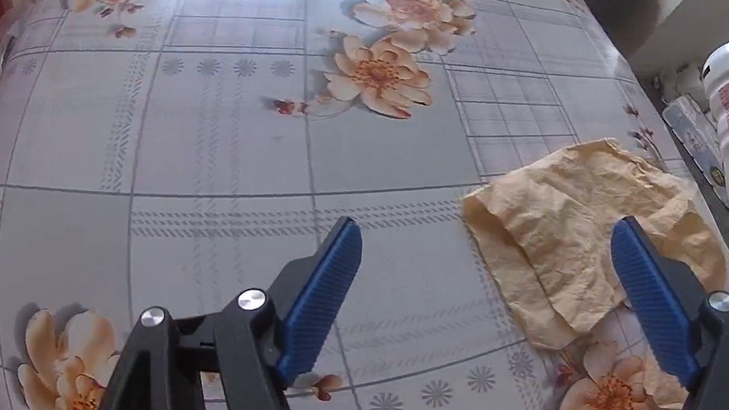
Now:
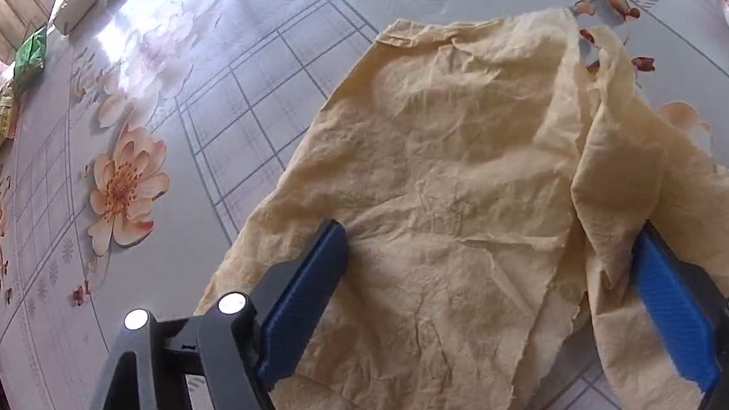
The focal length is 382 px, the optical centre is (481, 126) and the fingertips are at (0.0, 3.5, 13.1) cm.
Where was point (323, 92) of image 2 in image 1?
[539, 125]
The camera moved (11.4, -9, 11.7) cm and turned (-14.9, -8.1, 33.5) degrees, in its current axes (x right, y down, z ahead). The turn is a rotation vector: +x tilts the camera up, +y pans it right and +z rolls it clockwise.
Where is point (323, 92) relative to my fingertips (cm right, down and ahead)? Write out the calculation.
Match in image 1: (539, 125)
Lens distortion: small
With the camera's turn undone = (539, 125) rotated by (14.9, 8.1, -33.5) degrees = (556, -24)
Disparity in x = 556 - 323 = 233 px
Pixels from centre = 556 - 481 = 75 px
Depth = (focal length * move right - pixels from centre * move ahead) / disparity = (382 * 11.4 - 75 * 11.7) / 233 = (4354.8 - 877.5) / 233 = 3477.3 / 233 = 14.9 cm
Right of the camera ≈ -6.6 cm
Down from the camera ≈ -1.4 cm
Offset = (right, down, depth) - fingertips = (-6.6, -1.4, 14.9) - (0.0, 3.5, 13.1) = (-6.6, -4.9, 1.8) cm
Between the fingers? no
